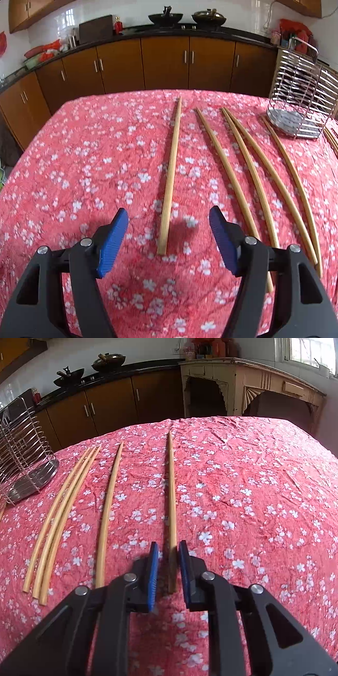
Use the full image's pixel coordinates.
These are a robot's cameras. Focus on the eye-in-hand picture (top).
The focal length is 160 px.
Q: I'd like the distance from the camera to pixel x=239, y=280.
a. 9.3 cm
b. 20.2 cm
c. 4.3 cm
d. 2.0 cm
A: a
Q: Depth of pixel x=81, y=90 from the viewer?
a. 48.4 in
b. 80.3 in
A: a
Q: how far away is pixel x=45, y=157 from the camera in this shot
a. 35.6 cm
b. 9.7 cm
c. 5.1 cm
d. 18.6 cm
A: d
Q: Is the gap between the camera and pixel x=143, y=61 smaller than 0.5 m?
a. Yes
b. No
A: b
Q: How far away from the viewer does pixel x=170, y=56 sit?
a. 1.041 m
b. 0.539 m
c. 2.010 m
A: a
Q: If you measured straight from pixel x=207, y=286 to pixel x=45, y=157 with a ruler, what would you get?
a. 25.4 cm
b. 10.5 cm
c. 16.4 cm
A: a
